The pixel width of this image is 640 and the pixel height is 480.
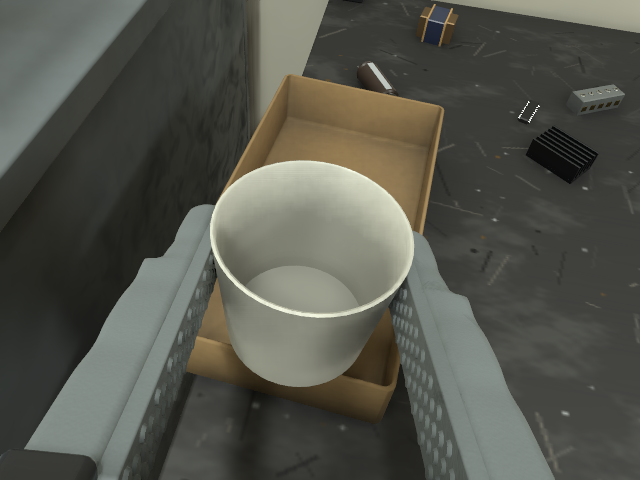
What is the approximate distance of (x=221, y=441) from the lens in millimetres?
223

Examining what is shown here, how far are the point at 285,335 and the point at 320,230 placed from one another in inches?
1.94

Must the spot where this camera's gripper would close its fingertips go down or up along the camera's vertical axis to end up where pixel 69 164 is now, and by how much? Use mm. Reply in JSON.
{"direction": "up", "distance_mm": 37}

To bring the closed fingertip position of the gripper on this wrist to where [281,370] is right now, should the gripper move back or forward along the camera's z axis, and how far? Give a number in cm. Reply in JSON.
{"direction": "back", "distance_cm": 2.0}

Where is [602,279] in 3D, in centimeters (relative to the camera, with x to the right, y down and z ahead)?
(15.4, 2.2, 29.4)

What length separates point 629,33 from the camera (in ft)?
1.558

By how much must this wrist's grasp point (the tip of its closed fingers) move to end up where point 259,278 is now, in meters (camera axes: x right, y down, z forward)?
(-0.016, 0.012, 0.010)

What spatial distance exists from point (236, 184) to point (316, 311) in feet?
0.170

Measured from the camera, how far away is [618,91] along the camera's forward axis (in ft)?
1.286

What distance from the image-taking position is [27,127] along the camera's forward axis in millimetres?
219

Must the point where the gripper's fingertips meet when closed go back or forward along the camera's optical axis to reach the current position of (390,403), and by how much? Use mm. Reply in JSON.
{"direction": "forward", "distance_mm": 71}

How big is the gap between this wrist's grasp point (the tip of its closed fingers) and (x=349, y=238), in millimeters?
13

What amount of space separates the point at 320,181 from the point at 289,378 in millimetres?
57

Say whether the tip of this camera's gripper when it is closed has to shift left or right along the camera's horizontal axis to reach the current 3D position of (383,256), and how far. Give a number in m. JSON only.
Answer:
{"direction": "right", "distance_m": 0.022}

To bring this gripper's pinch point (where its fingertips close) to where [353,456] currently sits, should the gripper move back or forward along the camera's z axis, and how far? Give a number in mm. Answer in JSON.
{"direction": "forward", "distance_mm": 55}

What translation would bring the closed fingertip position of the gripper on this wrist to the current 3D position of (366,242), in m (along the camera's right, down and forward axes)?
(0.018, 0.000, -0.005)

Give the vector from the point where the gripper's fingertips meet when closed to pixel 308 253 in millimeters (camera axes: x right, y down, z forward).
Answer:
(0, 4, 11)

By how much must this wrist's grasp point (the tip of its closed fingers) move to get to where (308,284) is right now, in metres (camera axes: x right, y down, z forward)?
(0.000, 0.014, 0.011)

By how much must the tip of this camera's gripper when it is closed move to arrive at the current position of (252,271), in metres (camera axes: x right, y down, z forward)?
(-0.018, 0.010, 0.007)

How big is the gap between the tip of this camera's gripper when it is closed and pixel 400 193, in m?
0.165
